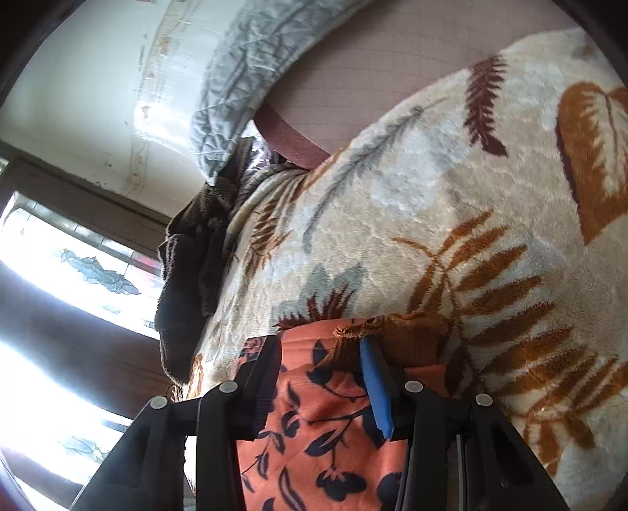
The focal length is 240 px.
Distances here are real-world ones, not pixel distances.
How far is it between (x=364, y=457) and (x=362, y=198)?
0.22m

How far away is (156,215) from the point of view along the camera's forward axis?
3.302 ft

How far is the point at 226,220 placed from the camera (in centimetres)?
56.1

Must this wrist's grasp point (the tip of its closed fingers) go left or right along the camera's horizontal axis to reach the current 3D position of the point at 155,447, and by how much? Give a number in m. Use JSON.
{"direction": "left", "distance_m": 0.049}

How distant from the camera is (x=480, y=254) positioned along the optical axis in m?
0.12

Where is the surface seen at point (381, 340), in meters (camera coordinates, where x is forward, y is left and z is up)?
(0.114, -0.031, -0.032)

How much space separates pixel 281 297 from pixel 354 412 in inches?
8.02

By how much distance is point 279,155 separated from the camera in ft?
1.59

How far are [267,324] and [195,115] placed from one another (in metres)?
0.38

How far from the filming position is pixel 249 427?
2.57 inches

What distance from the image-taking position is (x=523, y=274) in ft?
0.31

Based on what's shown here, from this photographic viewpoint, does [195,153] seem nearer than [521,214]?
No

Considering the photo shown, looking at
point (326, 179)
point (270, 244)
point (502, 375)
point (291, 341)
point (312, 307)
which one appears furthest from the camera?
point (270, 244)

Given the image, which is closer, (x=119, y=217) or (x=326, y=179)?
(x=326, y=179)

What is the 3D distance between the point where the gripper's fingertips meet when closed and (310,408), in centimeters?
3.9

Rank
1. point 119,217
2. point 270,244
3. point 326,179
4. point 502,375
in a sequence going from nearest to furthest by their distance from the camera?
1. point 502,375
2. point 326,179
3. point 270,244
4. point 119,217

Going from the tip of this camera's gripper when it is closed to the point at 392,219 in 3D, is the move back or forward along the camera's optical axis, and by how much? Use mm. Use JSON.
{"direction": "forward", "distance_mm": 64}

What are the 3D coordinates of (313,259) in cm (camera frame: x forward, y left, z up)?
(27.2, 0.6, 1.9)

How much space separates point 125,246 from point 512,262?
1316 millimetres

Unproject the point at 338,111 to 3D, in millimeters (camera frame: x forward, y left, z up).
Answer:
(316, -31, 263)

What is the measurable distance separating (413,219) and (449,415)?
14.7cm

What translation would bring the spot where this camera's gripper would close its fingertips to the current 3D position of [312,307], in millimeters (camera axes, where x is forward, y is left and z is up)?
(110, 7, 6)

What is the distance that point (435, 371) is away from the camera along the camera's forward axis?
101 millimetres

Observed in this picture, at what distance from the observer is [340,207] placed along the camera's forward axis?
0.27 meters

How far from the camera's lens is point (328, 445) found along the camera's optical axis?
111 mm

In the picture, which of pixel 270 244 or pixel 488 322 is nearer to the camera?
pixel 488 322

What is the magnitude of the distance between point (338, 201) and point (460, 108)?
176 mm
